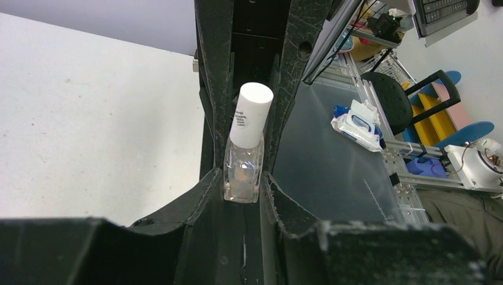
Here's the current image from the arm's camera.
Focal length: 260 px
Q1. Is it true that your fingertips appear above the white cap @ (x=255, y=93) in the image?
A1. No

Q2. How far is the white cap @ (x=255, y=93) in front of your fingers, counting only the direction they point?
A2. 11 mm

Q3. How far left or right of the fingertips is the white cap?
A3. Right by 8 mm

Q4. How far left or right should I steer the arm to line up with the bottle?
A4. Right by 3 mm

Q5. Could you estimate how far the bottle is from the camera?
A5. 128 mm

